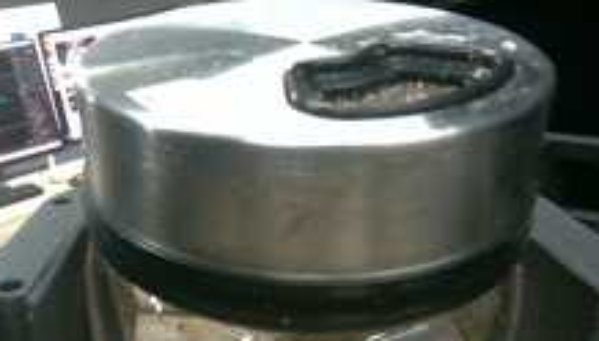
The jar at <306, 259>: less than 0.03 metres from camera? No
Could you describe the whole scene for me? A shiny, round metal lid with a black-rimmed opening fills most of the view, sitting on a clear container with a black band below the lid. Dark grey gripper parts show on both sides. Behind it on the left are screens on a light-coloured desk, while the right side of the background is mostly dark.
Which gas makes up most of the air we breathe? Nitrogen
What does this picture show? It shows a close-up of a clear container with a brushed metal lid that has a black-edged opening, with computer screens in the background.
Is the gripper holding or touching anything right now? It seems to have a clear container with a metal lid between its dark grey jaws, though the contact itself isn't clearly visible.
